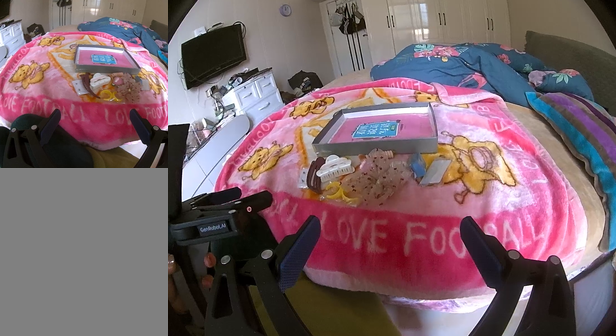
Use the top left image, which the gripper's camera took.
> For my lab report, what is the width of the earring card located at (79, 88)? [cm] Return JSON.
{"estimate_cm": 3.1}
> which is deeper the shallow grey box located at (105, 70) or the blue floral duvet located at (122, 28)
Return JSON.
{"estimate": "blue floral duvet"}
> Quick one: depth of the earring card located at (79, 88)? [cm] Return JSON.
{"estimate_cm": 26.0}
